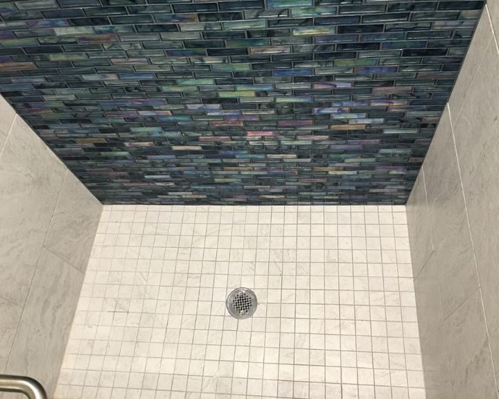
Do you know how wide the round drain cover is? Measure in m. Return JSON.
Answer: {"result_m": 0.10}
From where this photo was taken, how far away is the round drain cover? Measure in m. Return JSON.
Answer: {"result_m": 1.85}
